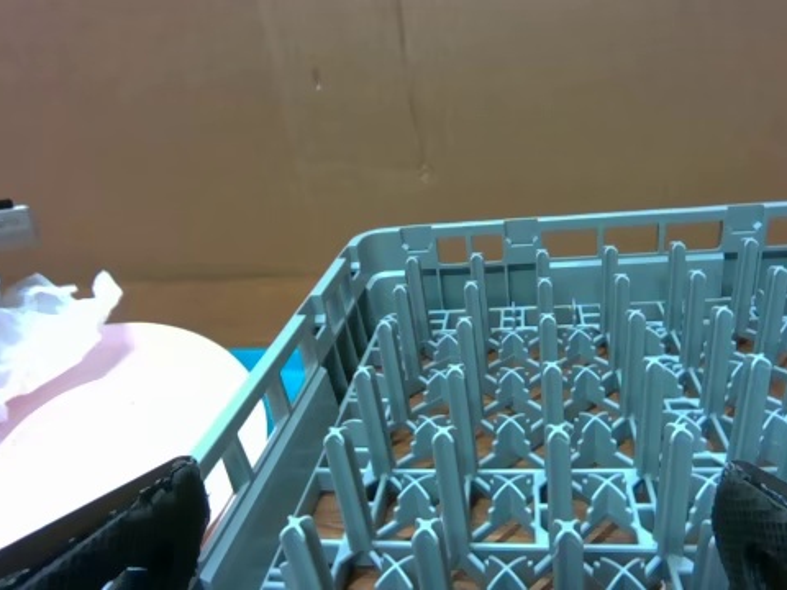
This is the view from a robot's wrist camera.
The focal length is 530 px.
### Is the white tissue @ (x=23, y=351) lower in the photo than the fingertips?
No.

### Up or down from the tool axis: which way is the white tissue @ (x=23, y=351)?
The gripper should go down.

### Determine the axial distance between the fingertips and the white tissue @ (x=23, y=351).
I'd say 205 millimeters.

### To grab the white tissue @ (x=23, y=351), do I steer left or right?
Pretty sure it's left.

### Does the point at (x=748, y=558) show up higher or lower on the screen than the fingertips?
In the shot, the point at (x=748, y=558) appears lower than the fingertips.

